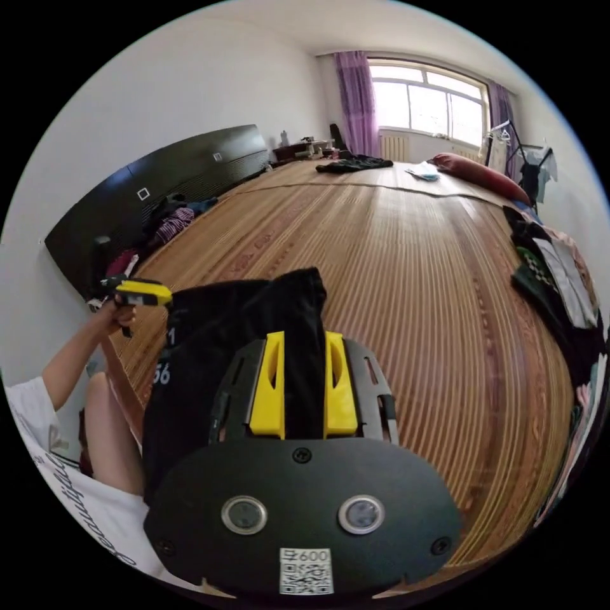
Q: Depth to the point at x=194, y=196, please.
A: 122.9 centimeters
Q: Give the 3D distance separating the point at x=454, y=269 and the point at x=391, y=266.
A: 16.5 centimeters
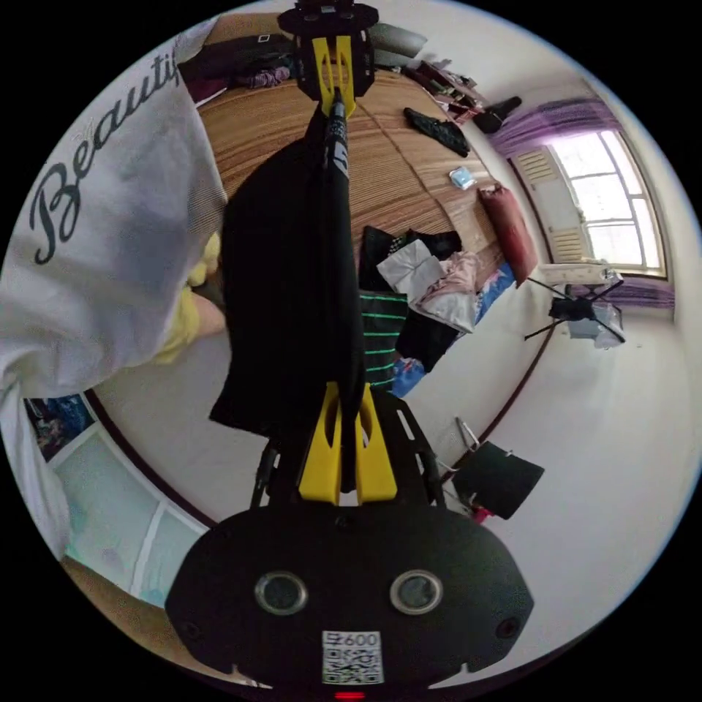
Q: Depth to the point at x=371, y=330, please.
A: 58.7 centimeters
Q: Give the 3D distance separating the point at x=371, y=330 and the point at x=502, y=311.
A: 186.2 centimeters
